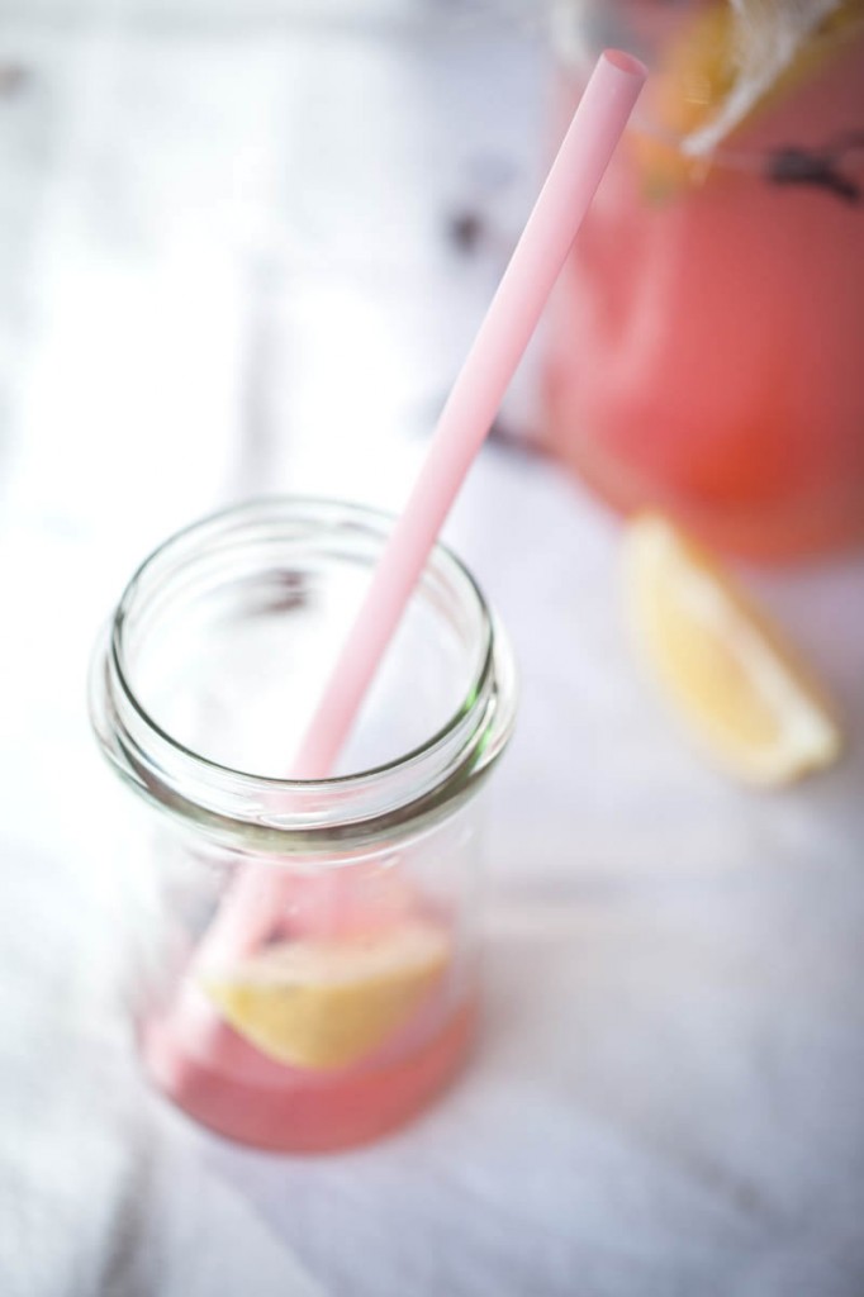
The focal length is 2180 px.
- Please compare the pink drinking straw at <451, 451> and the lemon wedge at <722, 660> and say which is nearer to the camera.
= pink drinking straw
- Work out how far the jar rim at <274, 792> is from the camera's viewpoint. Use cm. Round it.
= 33
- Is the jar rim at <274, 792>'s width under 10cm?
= yes
